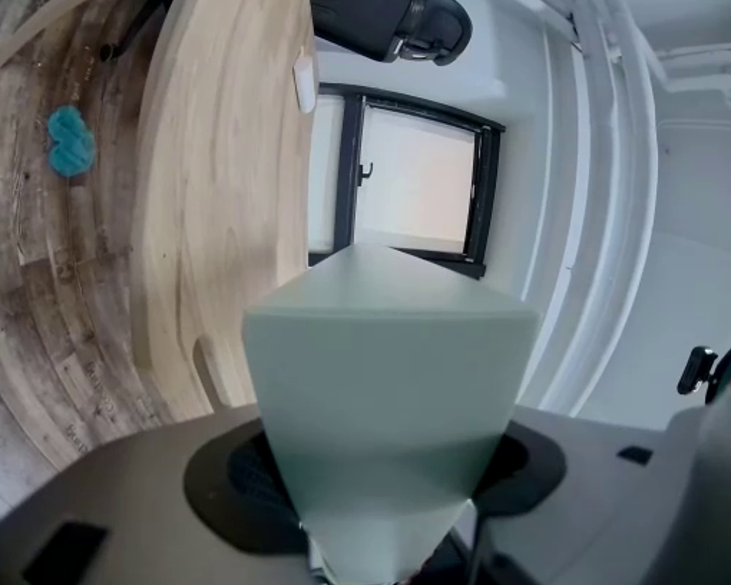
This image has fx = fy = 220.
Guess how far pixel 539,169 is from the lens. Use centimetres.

81.1

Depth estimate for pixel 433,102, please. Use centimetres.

84.8

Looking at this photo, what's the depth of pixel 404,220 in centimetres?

111.5

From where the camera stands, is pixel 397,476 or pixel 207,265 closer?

pixel 397,476

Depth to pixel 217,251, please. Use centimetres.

18.9

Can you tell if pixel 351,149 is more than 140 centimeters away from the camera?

no

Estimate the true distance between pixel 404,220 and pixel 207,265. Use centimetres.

107.0

